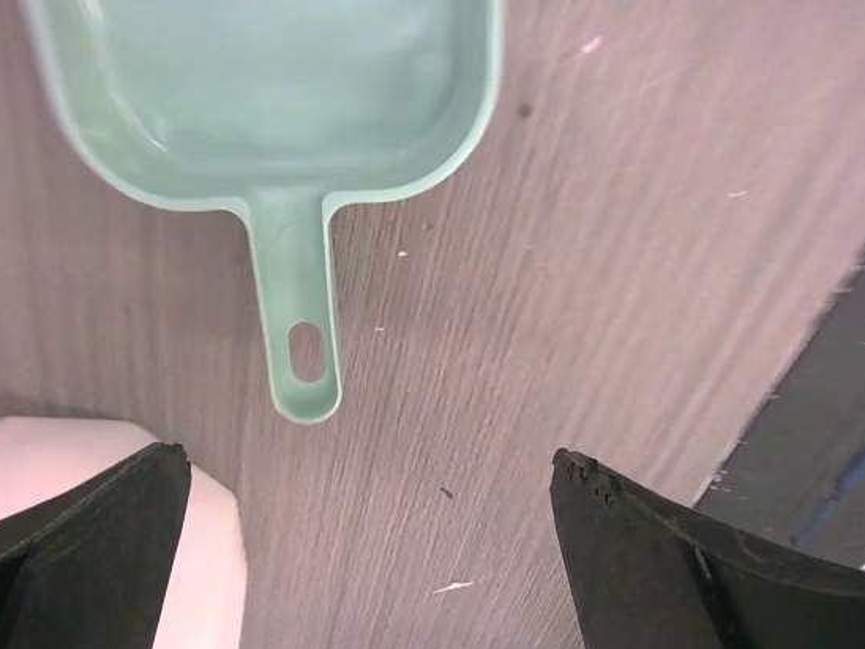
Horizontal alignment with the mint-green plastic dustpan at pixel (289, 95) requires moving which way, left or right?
left
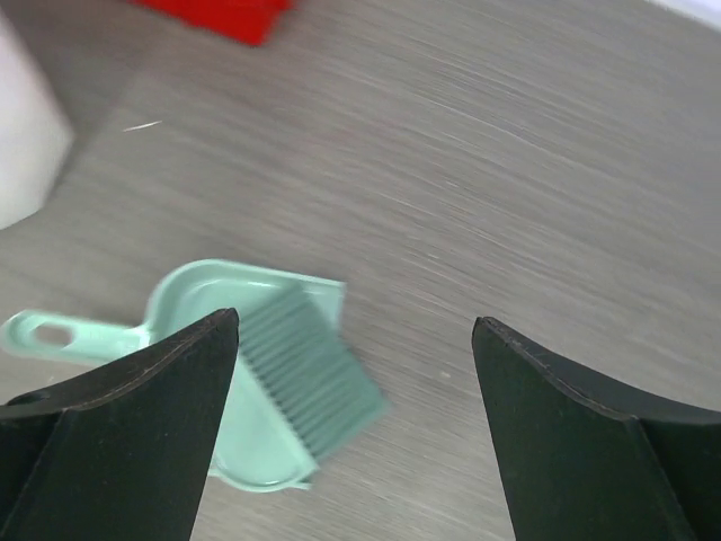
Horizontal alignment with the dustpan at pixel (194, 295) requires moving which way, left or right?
left
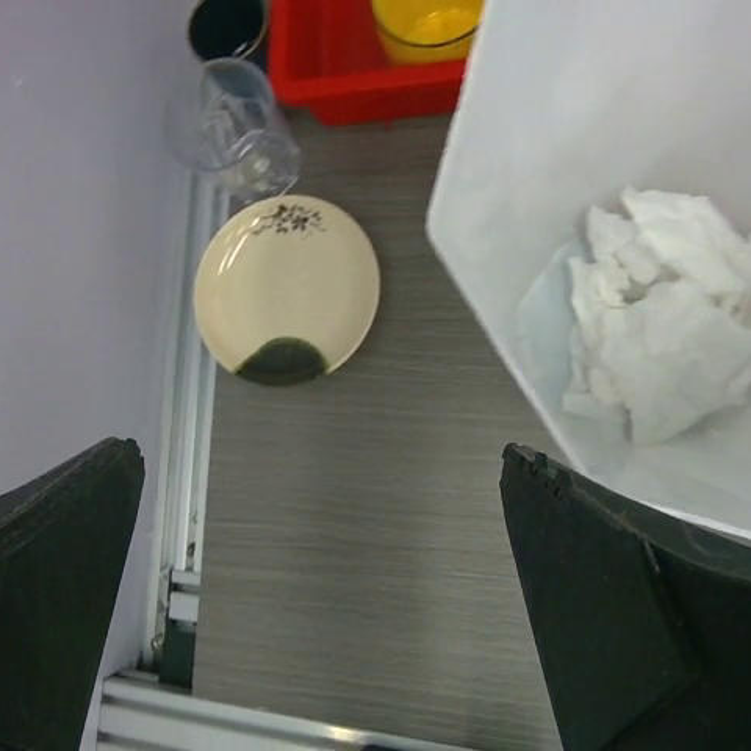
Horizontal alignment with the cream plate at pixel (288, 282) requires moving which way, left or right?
left
